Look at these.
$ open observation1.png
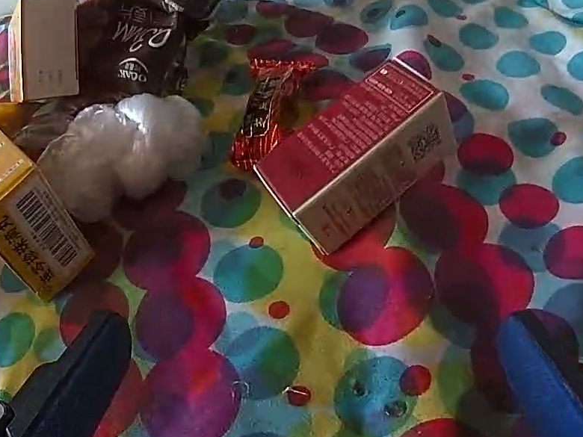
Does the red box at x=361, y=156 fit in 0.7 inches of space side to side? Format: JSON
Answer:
{"result": false}
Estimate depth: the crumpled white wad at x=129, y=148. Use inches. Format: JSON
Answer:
{"result_in": 7}
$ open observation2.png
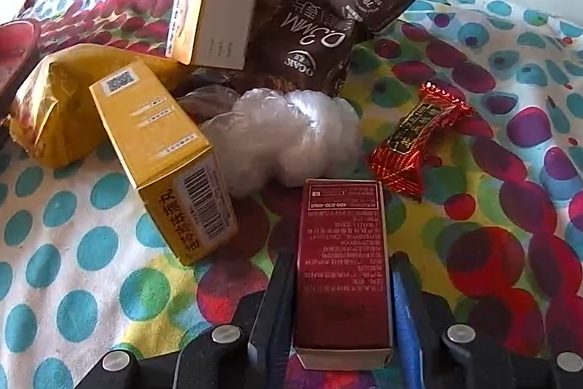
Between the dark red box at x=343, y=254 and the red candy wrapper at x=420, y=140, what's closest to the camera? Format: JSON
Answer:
{"result": "dark red box"}
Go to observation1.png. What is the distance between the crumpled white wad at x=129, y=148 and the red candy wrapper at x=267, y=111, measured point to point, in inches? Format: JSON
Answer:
{"result_in": 2}
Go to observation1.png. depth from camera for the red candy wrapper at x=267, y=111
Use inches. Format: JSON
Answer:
{"result_in": 7}
